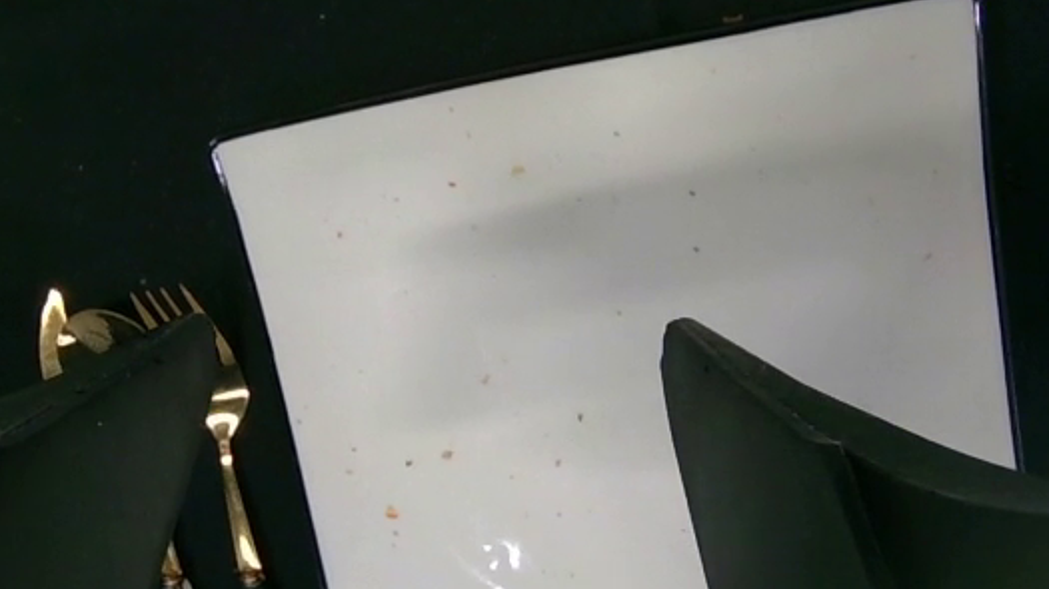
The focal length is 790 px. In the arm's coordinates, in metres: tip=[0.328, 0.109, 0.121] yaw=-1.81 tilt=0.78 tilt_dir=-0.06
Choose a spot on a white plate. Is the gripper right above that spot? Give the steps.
White plate: at (480, 252)
Spot straight below the gripper: (498, 269)
Gap right in the picture: about -0.005 m
Gap up in the picture: about 0.005 m
Picture right, in the arm's axes = (cos(yaw), sin(yaw)) = (cos(-1.81), sin(-1.81)) = (-0.237, -0.972)
Picture up, in the arm's axes = (-sin(yaw), cos(yaw)) = (0.972, -0.237)
Move = gap right * picture right + gap up * picture up = -0.005 * (-0.237, -0.972) + 0.005 * (0.972, -0.237) = (0.006, 0.004) m
Target = tip + move = (0.328, 0.109) + (0.006, 0.004) = (0.334, 0.113) m
Distance to move = sqrt(0.006^2 + 0.004^2) = 0.007 m
Lined up (within 0.02 m)? 0.007 < 0.02, so yes
